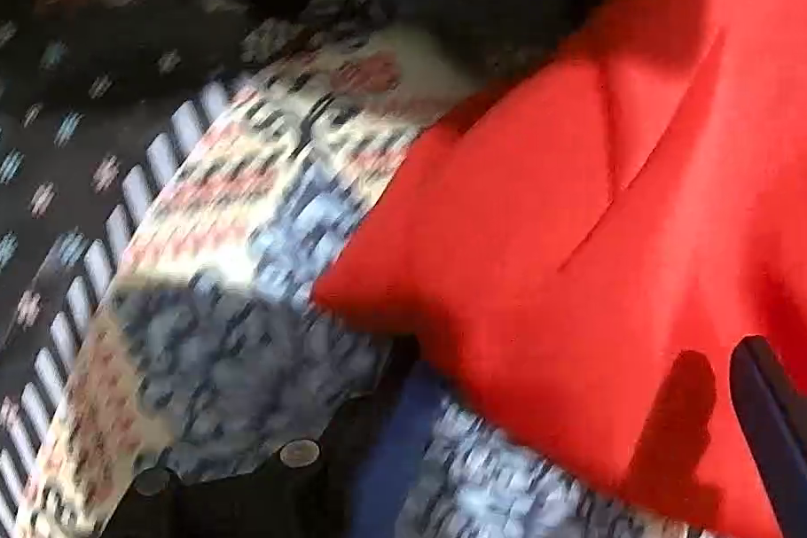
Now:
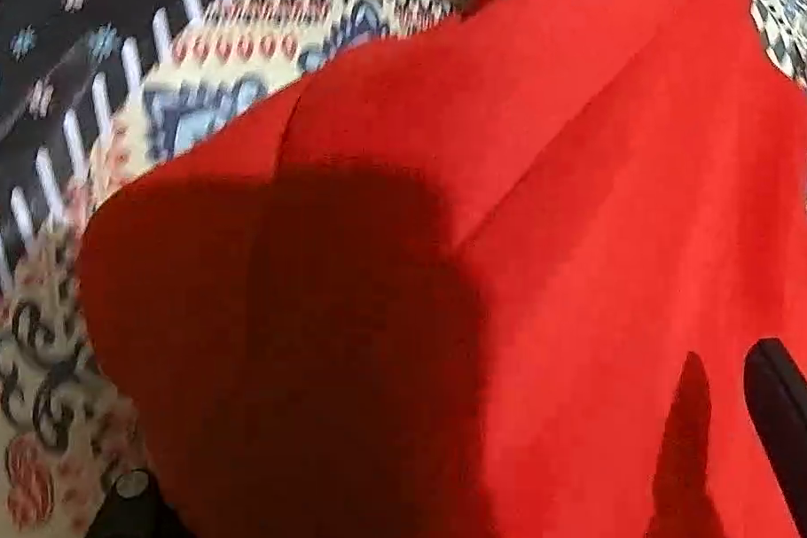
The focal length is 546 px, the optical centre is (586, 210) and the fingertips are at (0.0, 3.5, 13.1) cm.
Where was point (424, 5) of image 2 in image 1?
[382, 143]
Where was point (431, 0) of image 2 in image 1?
[391, 133]
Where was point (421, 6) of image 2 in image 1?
[379, 145]
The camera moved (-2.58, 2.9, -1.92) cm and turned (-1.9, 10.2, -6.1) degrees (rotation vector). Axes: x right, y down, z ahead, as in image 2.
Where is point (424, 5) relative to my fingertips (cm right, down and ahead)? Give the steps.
Match in image 1: (382, 143)
Lens distortion: significant, but it mostly cancels in the depth
Without the rotation = (382, 143) rotated by (1.9, -10.2, 6.1) degrees = (271, 89)
Shift in x = 271 − 424 = -153 px
Pixels from centre = 271 − 586 = -315 px
Depth = (focal length × move right − pixels from centre × move ahead) / shift = (546 × (-2.58) − (-315) × (-1.92)) / (-153) = (-1408.68 − 604.8) / (-153) = -2013.48 / (-153) = 13.2 cm
Right of the camera ≈ -4.3 cm
Down from the camera ≈ -5.4 cm
From the fingertips = (right, down, depth) − fingertips = (-4.3, -5.4, 13.2) − (0.0, 3.5, 13.1) = (-4.3, -8.9, 0.1) cm
Between the fingers? no
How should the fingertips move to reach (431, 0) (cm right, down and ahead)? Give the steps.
Match in image 1: (391, 133)
Lens distortion: significant, but it mostly cancels in the depth
Without the rotation = (391, 133) rotated by (1.9, -10.2, 6.1) degrees = (283, 79)
Shift in x = 283 − 431 = -148 px
Pixels from centre = 283 − 586 = -303 px
Depth = (focal length × move right − pixels from centre × move ahead) / shift = (546 × (-2.58) − (-303) × (-1.92)) / (-148) = (-1408.68 − 581.76) / (-148) = -1990.44 / (-148) = 13.4 cm
Right of the camera ≈ -4.1 cm
Down from the camera ≈ -5.6 cm
From the fingertips = (right, down, depth) − fingertips = (-4.1, -5.6, 13.4) − (0.0, 3.5, 13.1) = (-4.1, -9.1, 0.3) cm
Between the fingers? no
